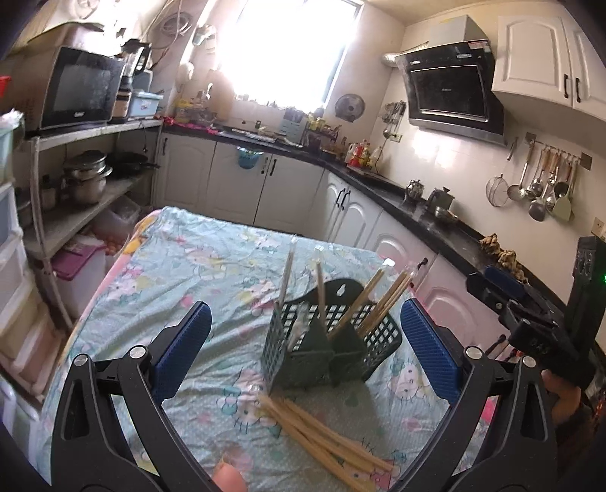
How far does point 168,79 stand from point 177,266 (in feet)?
5.649

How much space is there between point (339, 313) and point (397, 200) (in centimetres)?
90.0

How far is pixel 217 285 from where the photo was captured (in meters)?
0.429

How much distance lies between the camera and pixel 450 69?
2.815 feet

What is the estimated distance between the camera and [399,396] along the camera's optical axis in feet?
1.008

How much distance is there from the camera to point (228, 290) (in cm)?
42.8

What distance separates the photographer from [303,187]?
1718 mm

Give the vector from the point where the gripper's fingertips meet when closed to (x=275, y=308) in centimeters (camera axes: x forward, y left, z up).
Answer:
(14.1, 3.2, -4.5)

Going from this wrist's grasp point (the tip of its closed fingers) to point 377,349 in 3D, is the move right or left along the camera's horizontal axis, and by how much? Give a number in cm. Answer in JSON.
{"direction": "right", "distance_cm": 10.1}

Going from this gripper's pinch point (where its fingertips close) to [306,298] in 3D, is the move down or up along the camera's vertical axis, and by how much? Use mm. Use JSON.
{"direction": "down", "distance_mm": 37}

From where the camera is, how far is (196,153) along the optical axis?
4.608 feet

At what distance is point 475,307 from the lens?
0.501 m

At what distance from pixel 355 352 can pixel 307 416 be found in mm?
111

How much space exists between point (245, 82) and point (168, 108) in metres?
0.745

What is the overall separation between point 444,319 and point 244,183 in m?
1.472

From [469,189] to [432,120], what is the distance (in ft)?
1.853

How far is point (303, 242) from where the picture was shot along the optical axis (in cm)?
70.4

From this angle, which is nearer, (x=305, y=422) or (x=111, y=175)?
(x=305, y=422)

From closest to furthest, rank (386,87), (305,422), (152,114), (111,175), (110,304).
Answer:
(305,422), (110,304), (111,175), (152,114), (386,87)

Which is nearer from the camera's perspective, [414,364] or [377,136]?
[414,364]

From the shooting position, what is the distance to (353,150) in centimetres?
190.3

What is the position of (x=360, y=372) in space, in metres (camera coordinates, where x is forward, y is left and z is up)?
(0.314, -0.090, -0.204)

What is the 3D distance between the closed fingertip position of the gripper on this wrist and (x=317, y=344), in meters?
0.175

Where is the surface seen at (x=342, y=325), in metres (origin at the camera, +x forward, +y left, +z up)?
(0.311, -0.056, -0.119)

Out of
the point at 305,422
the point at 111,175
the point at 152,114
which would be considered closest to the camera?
the point at 305,422

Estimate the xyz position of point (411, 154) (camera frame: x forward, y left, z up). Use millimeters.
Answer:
(1578, -838, 667)

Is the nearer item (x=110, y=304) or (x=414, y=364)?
(x=110, y=304)
